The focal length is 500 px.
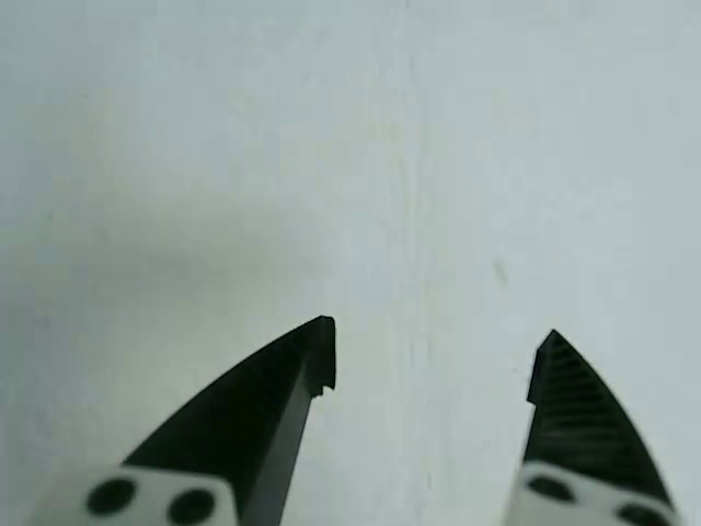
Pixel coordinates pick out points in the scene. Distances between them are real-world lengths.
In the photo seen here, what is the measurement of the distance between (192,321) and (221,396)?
6.10 inches

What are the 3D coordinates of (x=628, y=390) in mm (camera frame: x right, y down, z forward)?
(139, 66, 245)

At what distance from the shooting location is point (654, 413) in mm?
243

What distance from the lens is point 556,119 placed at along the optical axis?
26.2 centimetres

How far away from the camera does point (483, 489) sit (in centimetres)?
23.7

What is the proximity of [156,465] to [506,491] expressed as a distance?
0.205m

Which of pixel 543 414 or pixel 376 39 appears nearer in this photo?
pixel 543 414

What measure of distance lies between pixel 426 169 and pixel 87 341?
0.624ft

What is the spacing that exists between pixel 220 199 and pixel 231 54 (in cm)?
7.8

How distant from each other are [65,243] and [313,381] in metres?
0.189

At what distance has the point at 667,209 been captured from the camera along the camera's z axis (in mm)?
257

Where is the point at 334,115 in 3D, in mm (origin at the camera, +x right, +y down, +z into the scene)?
(-5, -73, 260)

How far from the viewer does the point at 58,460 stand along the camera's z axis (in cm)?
23.9

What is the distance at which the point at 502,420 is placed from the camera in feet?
0.793

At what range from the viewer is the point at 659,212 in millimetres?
257

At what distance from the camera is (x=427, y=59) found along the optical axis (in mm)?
264

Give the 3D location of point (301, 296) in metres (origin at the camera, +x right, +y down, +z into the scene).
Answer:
(-0.021, 0.021, 0.249)

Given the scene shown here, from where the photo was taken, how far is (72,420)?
0.791 feet

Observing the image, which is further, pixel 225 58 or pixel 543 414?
pixel 225 58

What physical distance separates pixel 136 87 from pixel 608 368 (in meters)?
0.279
